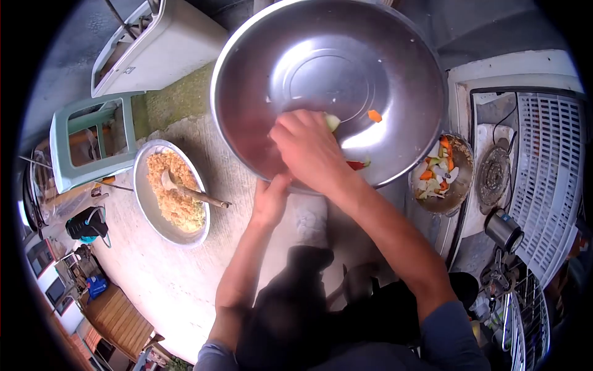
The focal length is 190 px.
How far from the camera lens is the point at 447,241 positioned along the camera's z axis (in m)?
0.431

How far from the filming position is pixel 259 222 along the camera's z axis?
288 mm

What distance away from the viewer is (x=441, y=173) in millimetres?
319

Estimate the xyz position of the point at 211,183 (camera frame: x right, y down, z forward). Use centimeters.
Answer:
(-32.5, -0.3, 56.8)

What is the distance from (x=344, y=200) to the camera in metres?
0.252

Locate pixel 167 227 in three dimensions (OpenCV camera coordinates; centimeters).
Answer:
(-55.3, 16.7, 56.9)

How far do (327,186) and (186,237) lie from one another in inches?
23.47

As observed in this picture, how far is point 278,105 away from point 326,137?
0.096 metres

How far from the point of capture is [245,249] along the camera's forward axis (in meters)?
0.299

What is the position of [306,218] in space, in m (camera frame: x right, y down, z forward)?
(-0.012, 0.093, 0.517)

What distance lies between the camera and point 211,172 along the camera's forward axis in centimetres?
55.8

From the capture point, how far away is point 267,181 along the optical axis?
287mm

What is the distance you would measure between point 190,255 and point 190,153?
47.7cm

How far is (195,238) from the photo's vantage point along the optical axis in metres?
0.543

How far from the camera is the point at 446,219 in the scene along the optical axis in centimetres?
41.6
